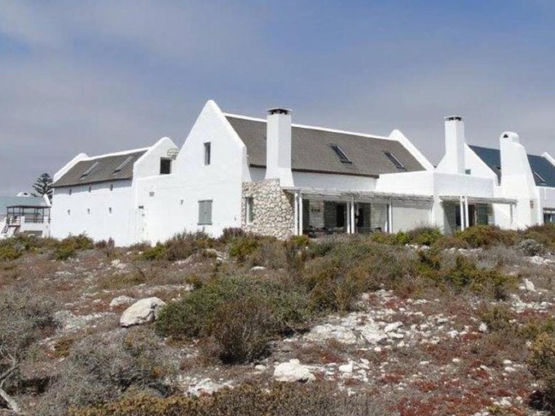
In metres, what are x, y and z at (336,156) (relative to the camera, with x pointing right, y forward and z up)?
(3.16, 31.95, 2.73)

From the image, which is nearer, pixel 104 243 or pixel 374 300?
pixel 374 300

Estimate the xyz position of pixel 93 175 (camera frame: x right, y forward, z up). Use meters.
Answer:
(-11.92, 39.48, 2.11)

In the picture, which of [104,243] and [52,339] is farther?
[104,243]

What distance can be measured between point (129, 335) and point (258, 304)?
247 centimetres

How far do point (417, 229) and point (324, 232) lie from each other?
4.29m

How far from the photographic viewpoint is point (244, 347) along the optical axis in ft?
29.4

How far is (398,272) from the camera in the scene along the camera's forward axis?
13.9m

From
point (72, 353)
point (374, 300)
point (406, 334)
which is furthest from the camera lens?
point (374, 300)

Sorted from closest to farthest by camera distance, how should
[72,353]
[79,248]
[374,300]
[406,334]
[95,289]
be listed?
[72,353] → [406,334] → [374,300] → [95,289] → [79,248]

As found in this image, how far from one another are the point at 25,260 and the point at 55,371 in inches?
695

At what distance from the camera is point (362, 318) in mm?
10927

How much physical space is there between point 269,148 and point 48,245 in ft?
44.9

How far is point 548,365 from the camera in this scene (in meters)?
7.42

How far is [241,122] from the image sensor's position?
30.0 meters

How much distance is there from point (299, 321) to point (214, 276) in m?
5.00

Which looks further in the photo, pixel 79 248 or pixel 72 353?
pixel 79 248

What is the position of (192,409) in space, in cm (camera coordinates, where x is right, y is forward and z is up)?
(-79, 569, -189)

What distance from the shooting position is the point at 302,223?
28.4m

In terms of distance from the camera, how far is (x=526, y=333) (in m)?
9.50

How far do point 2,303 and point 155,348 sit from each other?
3619 mm

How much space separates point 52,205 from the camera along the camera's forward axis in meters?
43.0

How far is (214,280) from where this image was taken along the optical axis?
43.5 ft
